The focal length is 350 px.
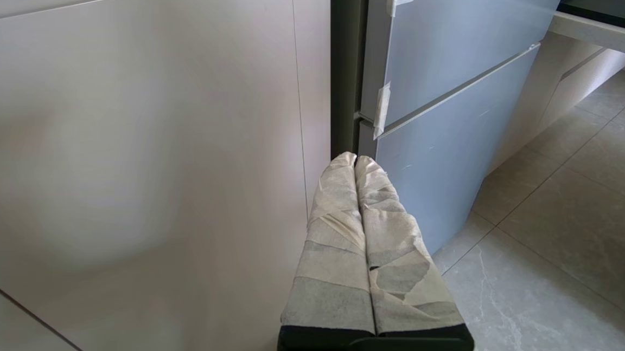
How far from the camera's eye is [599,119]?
6.348 ft

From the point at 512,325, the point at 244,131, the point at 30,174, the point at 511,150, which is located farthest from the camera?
the point at 511,150

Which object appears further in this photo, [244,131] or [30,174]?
[244,131]

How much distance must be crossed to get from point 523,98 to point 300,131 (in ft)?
3.438

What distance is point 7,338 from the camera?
47.4cm

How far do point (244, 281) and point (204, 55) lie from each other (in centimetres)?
49.7

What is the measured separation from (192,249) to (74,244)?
7.13 inches

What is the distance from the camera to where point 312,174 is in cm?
70.4

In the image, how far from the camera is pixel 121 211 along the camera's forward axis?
477 mm

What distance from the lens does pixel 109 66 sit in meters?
0.373

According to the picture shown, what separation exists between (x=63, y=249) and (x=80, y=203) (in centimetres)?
7.3

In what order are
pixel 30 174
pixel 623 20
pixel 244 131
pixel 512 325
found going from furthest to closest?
pixel 512 325 > pixel 623 20 > pixel 244 131 > pixel 30 174

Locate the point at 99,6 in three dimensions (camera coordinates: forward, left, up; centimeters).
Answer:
(34.0, 19.9, 15.7)

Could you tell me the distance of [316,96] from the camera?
0.592m

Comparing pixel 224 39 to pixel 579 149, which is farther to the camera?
pixel 579 149

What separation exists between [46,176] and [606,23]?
1157 millimetres

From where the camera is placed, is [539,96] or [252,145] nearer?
[252,145]

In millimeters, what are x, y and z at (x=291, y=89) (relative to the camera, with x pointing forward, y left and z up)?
(549, 34, 132)

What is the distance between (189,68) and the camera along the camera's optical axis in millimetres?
427

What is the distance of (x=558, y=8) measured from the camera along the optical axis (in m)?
0.905

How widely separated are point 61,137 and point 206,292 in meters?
0.418

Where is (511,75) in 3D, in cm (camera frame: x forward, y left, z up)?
(86.3, -48.3, 24.6)

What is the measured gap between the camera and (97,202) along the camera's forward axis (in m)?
0.448
